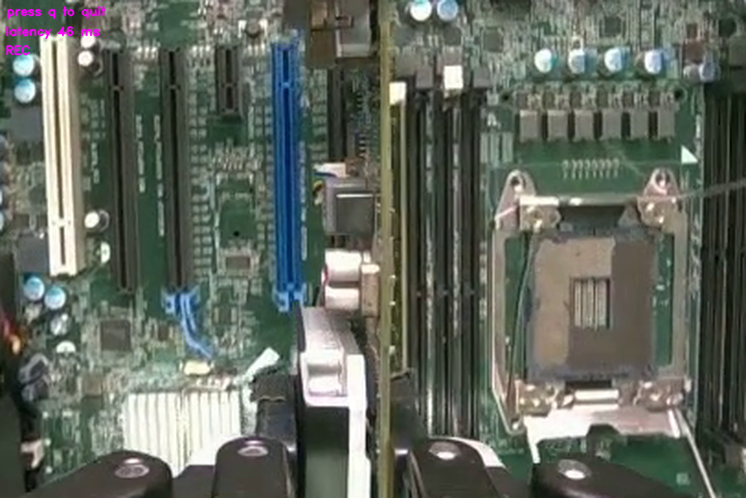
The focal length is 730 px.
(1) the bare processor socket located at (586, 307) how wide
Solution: 77 mm
